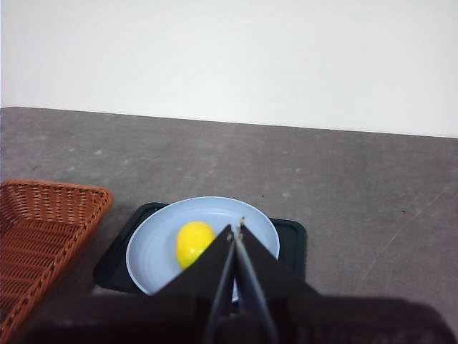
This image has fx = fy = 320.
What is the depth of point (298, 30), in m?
0.68
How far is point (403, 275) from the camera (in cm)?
41.8
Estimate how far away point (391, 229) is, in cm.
48.9
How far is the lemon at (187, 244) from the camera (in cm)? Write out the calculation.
True size ≈ 5.6 cm
Endpoints: (176, 258), (206, 223)
Size in the image = √((206 − 176)² + (258 − 223)²) = 46 px
Depth = focal length × true size ÷ size in the image = 320 × 5.6 ÷ 46 = 39.0 cm
